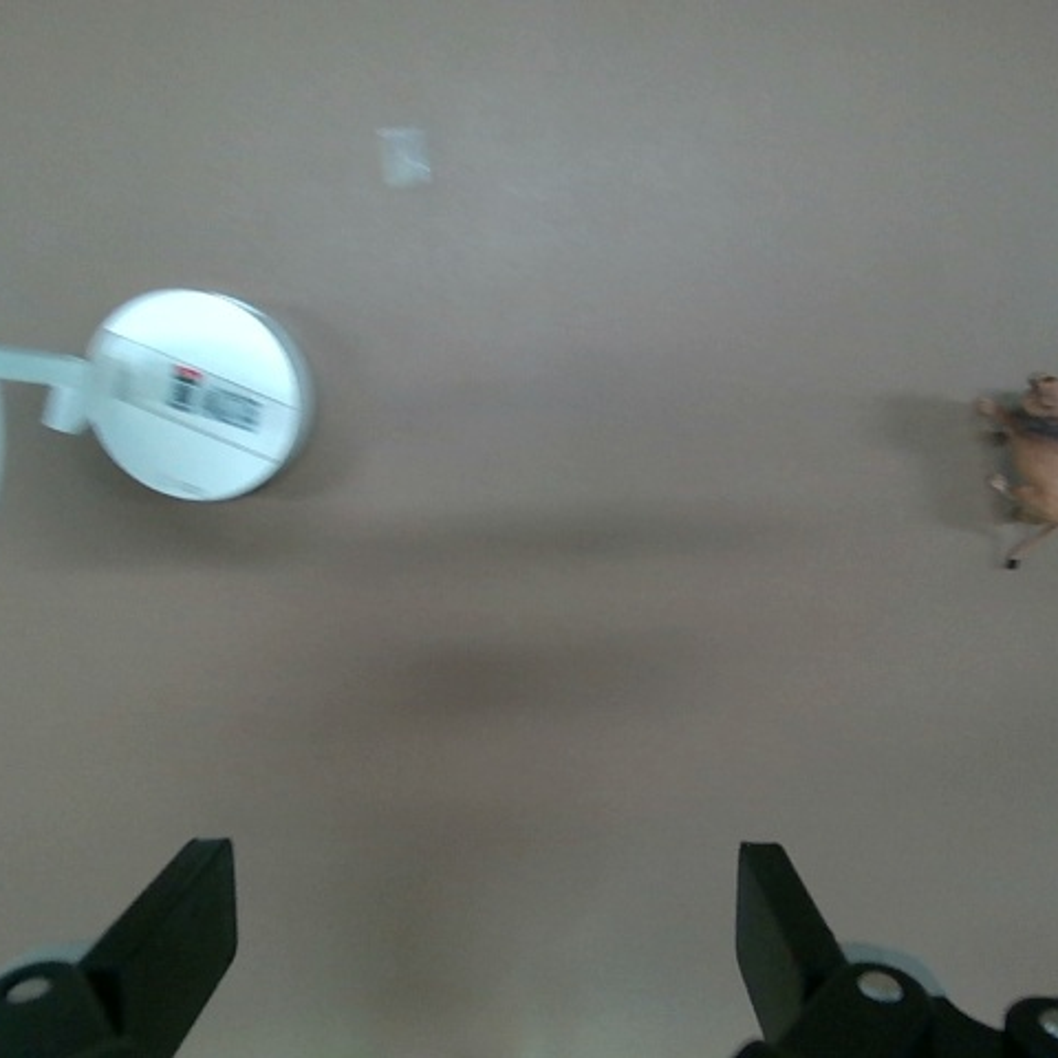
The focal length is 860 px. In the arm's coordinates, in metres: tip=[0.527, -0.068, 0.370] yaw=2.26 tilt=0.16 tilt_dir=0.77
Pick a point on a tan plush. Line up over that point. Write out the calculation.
Tan plush: pixel (1043, 428)
Going straight down, the gripper lands at: (516, 490)
Error right in the image ≈ 0.299 m
Error up in the image ≈ 0.037 m
Image right, in the arm's axes = (cos(yaw), sin(yaw)) = (cos(2.26), sin(2.26)) = (-0.636, 0.772)
Image up, in the arm's axes = (-sin(yaw), cos(yaw)) = (-0.772, -0.636)
Move = error right · image right + error up · image up = 0.299 · (-0.636, 0.772) + 0.037 · (-0.772, -0.636) = (-0.219, 0.207) m
Target = tip + move = (0.527, -0.068) + (-0.219, 0.207) = (0.308, 0.139) m
Distance to move = √((-0.219)² + 0.207²) = 0.301 m
Already lined up (within 0.02 m)? 0.301 ≥ 0.02, so no
